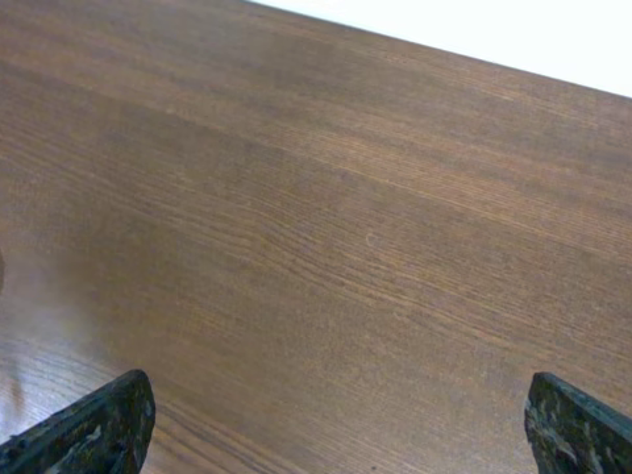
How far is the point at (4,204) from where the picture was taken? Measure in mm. Approx. 435 millimeters.
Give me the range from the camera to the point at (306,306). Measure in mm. Approx. 356 millimeters.
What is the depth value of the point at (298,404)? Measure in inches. Approx. 13.2 inches.
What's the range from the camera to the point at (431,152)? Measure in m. Approx. 0.375 meters.
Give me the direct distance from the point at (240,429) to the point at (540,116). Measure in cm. Approx. 36.7 centimeters.
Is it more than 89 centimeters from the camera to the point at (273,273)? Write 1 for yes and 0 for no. 0
